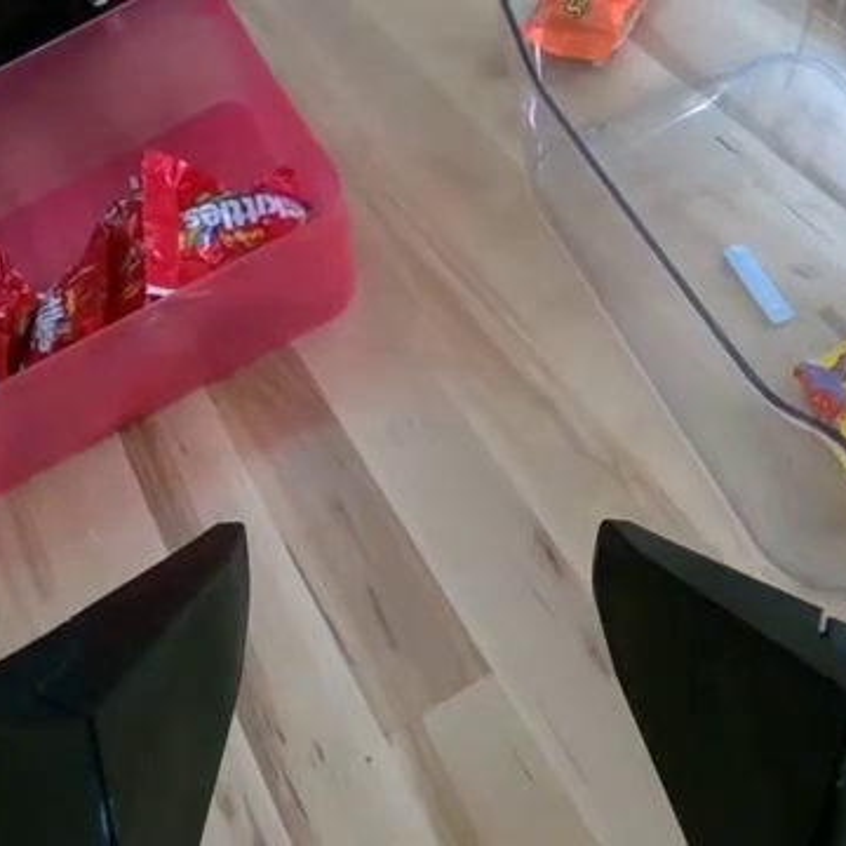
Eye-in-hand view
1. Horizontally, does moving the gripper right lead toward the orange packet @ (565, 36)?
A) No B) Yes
B
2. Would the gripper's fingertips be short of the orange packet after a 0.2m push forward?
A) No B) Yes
B
